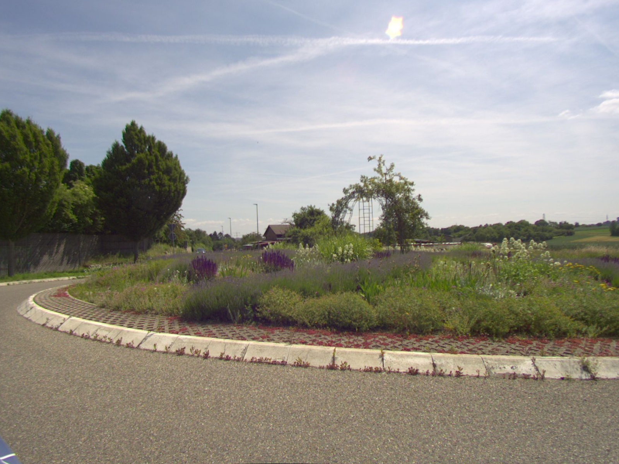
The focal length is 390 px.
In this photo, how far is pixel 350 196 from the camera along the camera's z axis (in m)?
15.5

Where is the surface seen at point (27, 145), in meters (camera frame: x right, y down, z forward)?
(-15.69, -4.70, 20.43)

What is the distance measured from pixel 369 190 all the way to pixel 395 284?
789 cm

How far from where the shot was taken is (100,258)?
1311 inches

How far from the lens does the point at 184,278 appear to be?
8.24m

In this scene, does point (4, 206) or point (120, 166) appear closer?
point (4, 206)

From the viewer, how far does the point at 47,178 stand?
20.7 meters

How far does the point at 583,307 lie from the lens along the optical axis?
5.40m

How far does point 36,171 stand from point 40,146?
1.57 meters

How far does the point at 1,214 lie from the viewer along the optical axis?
19.3 m

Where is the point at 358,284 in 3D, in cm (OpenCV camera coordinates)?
(80, 84, 646)

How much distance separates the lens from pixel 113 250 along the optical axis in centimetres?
3594

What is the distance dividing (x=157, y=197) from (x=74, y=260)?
10.0m

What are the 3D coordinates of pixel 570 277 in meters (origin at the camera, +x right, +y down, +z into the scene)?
(4.58, 0.78, 7.15)

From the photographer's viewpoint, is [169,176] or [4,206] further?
[169,176]

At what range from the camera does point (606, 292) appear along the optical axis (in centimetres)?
630

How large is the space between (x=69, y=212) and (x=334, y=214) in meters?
24.6

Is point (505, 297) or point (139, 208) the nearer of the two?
point (505, 297)

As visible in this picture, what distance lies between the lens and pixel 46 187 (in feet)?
68.0

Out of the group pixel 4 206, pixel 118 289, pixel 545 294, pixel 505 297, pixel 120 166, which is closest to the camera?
pixel 505 297

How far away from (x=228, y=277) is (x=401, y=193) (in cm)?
919

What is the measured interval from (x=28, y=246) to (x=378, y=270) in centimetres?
2897

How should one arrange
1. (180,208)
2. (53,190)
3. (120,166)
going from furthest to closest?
(180,208) → (120,166) → (53,190)
